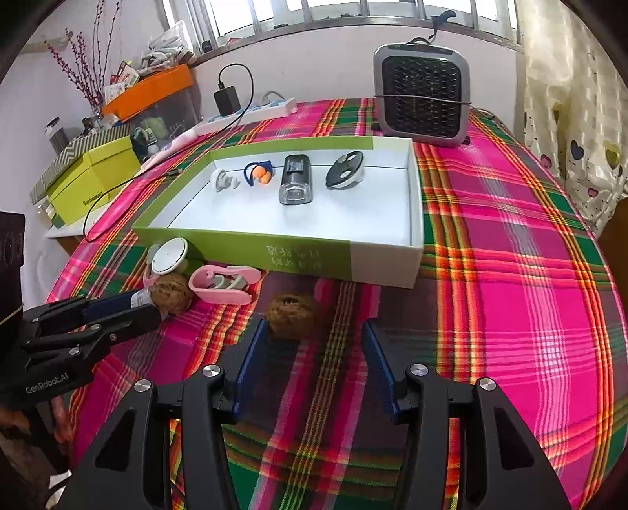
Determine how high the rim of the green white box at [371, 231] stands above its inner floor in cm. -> 3.6 cm
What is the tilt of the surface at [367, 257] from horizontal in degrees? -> 90°
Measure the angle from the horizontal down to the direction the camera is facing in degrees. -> 48°
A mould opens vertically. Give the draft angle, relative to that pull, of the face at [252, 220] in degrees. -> 88°
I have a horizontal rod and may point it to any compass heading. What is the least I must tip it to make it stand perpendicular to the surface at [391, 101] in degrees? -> 2°
